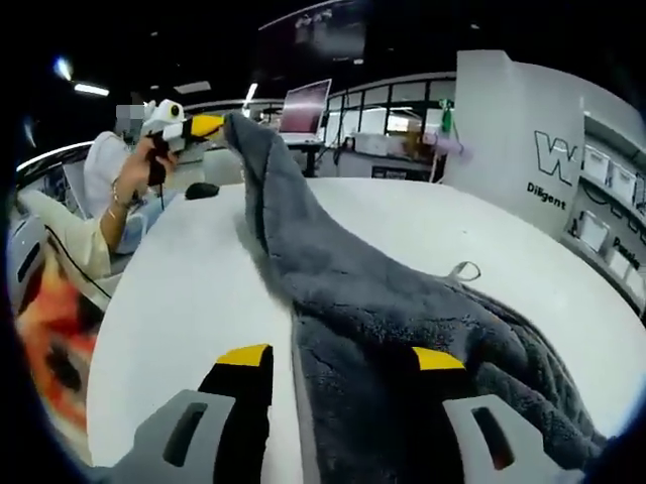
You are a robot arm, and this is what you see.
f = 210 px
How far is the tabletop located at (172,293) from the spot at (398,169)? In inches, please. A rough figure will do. 97 in
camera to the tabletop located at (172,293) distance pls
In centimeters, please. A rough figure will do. 17 cm
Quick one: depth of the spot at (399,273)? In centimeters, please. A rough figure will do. 20 cm
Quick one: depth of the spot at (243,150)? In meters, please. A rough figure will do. 0.23 m
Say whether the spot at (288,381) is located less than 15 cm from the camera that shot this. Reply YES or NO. YES
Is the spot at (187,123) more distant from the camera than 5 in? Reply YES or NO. YES
